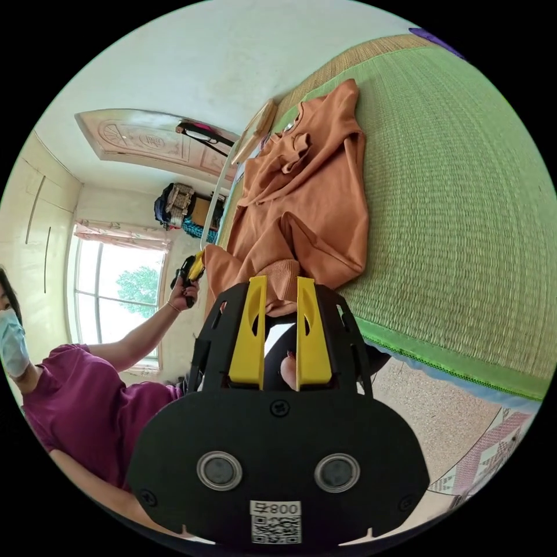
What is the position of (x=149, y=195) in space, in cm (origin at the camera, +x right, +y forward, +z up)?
(-228.8, 204.9, 150.9)

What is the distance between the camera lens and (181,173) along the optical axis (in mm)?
1477

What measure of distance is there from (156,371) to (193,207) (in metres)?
3.065

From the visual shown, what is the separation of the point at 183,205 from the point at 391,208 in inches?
90.59

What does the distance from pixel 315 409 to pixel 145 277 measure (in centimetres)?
344.8

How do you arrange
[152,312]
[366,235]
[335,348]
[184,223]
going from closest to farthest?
[335,348]
[366,235]
[184,223]
[152,312]

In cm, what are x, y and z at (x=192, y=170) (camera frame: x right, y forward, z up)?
(-105.8, 153.0, 133.7)

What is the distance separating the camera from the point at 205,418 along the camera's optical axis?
0.039 metres

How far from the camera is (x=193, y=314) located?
2823mm

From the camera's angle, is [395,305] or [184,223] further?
[184,223]

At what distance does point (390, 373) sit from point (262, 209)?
77.2 cm

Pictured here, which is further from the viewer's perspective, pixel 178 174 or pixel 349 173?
pixel 178 174

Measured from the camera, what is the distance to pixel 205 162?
136.4cm

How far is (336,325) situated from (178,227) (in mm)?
2825

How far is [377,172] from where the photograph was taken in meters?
0.167

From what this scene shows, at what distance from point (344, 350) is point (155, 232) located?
10.280ft

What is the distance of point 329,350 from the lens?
0.070 m

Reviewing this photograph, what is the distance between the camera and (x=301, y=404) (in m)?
0.046

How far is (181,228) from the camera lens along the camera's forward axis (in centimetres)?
242.4

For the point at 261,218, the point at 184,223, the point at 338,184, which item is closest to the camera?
the point at 338,184

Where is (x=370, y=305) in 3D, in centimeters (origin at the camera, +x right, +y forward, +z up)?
(9.4, 15.6, -2.4)

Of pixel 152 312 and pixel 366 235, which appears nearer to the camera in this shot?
pixel 366 235

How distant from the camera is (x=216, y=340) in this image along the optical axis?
0.072 meters
